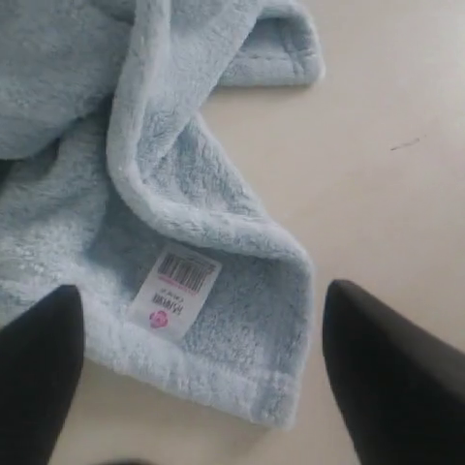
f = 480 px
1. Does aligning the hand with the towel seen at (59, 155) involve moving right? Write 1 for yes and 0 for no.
0
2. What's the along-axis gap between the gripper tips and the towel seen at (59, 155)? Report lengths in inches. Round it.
4 in.
